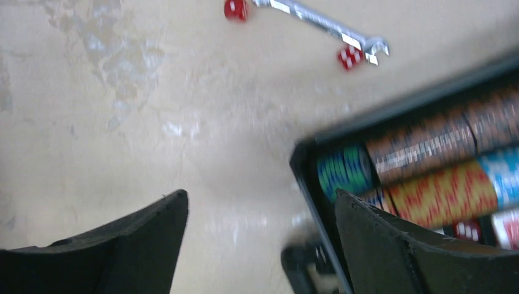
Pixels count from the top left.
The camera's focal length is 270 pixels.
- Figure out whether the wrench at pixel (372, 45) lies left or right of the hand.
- right
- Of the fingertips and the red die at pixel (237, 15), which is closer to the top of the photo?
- the red die at pixel (237, 15)
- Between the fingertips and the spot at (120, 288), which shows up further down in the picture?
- the spot at (120, 288)
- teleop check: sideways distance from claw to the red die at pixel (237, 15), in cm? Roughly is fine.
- 2 cm to the left
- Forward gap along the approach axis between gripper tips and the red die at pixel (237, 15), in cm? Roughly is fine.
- 18 cm
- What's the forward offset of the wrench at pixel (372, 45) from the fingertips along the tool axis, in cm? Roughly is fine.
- 14 cm
